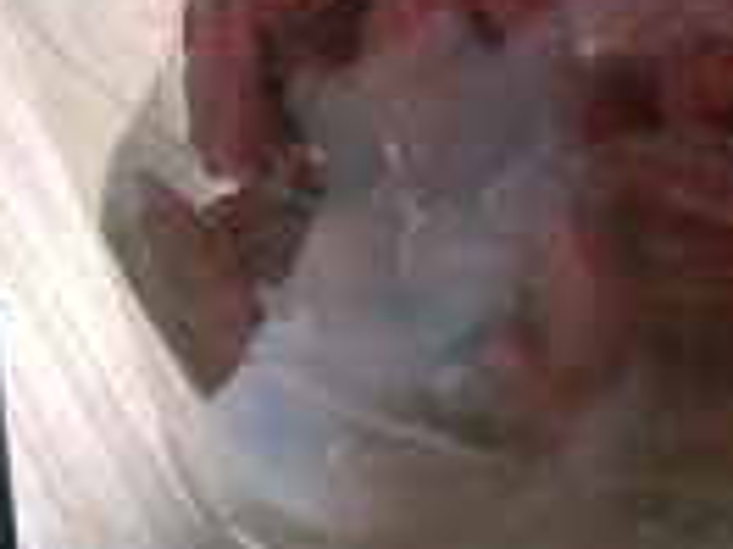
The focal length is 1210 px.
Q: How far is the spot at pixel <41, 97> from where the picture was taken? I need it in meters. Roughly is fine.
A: Roughly 0.14 meters.
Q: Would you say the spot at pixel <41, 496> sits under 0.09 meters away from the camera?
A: No.
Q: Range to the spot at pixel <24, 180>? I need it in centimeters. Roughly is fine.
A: 14 centimeters or so.
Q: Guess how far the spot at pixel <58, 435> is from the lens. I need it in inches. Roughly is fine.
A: 5 inches from the camera.
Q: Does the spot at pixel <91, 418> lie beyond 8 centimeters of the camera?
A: Yes.
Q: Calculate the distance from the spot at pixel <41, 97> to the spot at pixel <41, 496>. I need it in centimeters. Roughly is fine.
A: It comes to 5 centimeters.
